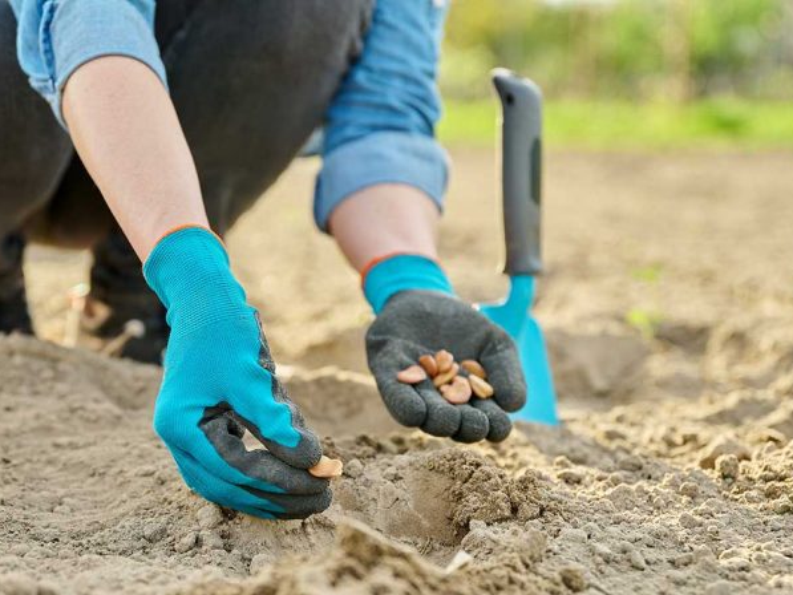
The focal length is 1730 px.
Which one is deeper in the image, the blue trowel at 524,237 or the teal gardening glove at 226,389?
the blue trowel

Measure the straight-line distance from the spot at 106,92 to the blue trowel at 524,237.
around 44.0 centimetres

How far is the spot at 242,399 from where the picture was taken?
around 97.5 centimetres

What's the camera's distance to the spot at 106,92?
around 103.3 centimetres

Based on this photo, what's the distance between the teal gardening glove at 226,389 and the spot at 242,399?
around 1.1 centimetres

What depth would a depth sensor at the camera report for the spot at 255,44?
around 129.1 centimetres

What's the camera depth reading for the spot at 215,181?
around 137.5 centimetres

